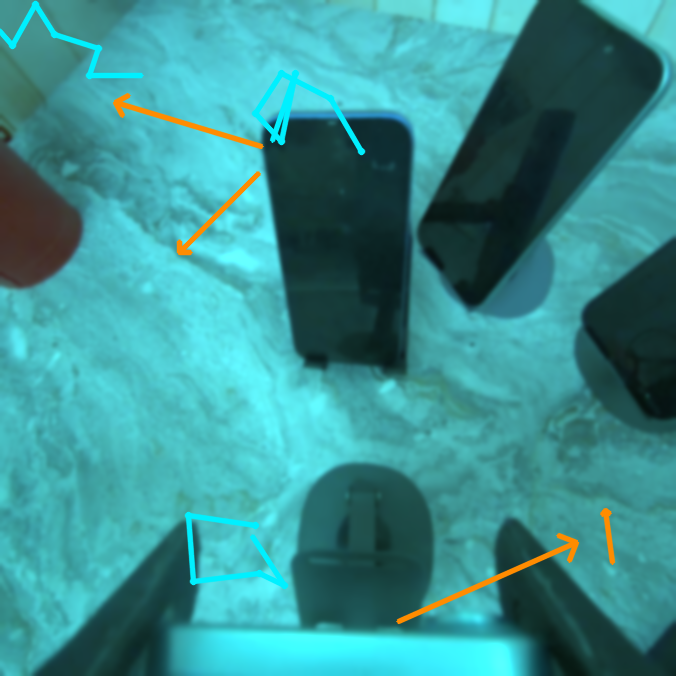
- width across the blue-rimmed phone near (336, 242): 72 millimeters.
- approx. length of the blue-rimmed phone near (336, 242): 144 millimeters.
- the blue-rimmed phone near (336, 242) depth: 208 millimeters.
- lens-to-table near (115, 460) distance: 278 millimeters.
